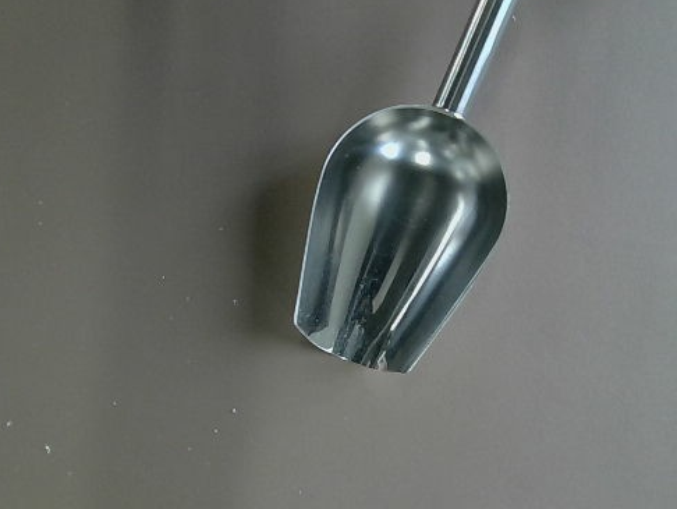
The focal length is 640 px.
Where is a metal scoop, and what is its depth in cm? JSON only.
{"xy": [411, 201], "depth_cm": 34.8}
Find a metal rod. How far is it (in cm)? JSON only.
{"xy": [447, 99], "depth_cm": 32.4}
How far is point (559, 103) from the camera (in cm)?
36.4
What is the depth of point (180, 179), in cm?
37.0
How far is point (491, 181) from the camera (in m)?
0.329
